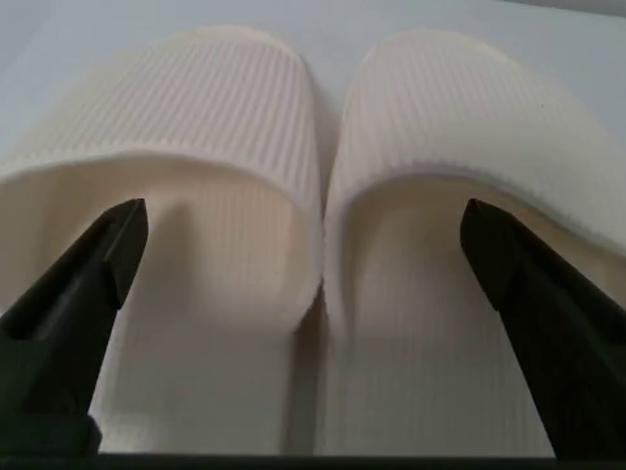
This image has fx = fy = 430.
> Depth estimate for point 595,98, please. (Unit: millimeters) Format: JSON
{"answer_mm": 226}
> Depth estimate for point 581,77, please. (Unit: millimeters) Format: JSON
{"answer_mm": 233}
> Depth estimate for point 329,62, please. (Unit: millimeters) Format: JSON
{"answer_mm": 230}
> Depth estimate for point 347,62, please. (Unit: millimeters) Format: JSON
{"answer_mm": 231}
